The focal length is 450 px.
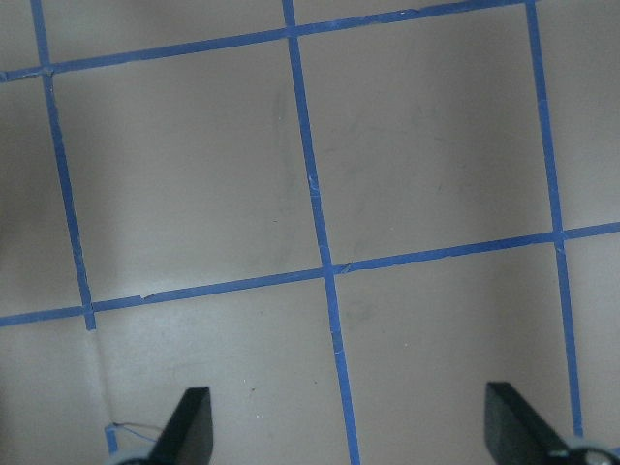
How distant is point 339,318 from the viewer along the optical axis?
0.46m

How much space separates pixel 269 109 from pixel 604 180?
34.6cm

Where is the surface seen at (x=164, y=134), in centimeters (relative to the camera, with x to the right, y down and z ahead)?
(-14.6, -9.7, 44.5)

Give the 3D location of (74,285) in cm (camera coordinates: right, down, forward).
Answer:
(-24.0, 5.3, 45.4)

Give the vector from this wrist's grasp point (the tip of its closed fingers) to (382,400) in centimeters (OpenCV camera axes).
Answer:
(6.1, 11.7, 30.8)

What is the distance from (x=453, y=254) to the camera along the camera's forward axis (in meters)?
0.46

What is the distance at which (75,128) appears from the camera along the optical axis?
1.454ft

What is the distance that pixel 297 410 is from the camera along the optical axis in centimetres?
46.8

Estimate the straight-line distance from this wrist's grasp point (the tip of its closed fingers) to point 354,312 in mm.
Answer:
304

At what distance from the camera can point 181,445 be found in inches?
4.46

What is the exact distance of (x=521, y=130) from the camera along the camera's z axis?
0.45 metres

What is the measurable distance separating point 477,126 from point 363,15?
0.16 m

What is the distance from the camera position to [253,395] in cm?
46.6

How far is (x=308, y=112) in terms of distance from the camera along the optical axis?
44.6 cm

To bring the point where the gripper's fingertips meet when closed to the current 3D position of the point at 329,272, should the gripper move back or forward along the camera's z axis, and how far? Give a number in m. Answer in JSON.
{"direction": "forward", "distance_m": 0.298}

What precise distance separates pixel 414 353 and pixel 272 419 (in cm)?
16.2

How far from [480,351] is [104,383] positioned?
1.275 ft

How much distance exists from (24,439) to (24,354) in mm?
91

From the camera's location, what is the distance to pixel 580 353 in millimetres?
468

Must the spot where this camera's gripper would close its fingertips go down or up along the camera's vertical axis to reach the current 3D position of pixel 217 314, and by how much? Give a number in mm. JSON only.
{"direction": "down", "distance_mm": 26}

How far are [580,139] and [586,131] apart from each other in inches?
0.41

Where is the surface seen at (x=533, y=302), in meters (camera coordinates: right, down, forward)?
(0.228, 0.072, 0.464)
